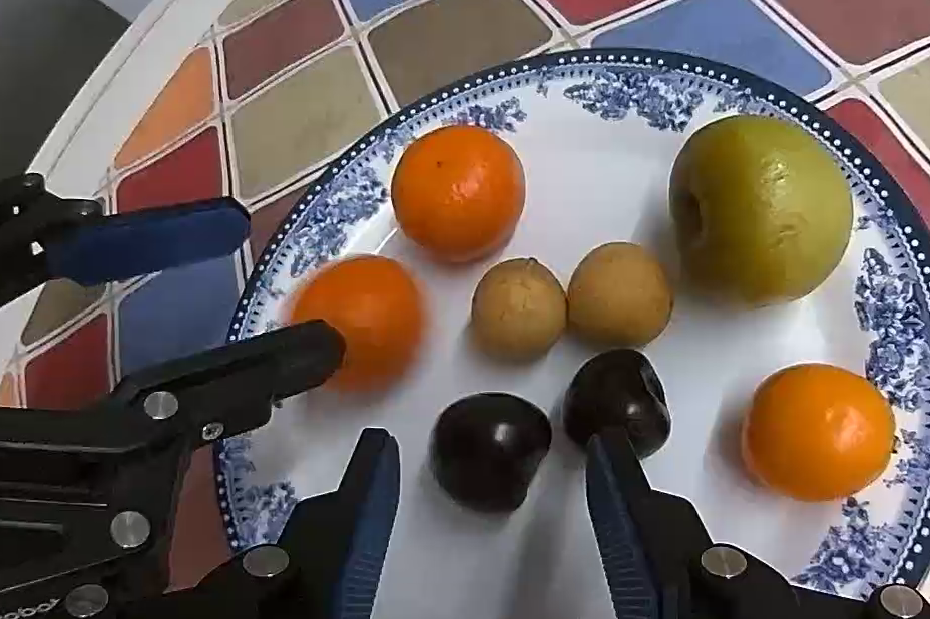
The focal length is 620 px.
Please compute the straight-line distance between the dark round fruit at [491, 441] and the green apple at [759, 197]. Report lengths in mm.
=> 79 mm.
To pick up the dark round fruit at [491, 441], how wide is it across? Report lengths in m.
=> 0.024 m.
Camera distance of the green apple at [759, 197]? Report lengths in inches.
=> 5.1 in.
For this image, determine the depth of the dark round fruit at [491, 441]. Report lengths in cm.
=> 12.4 cm.
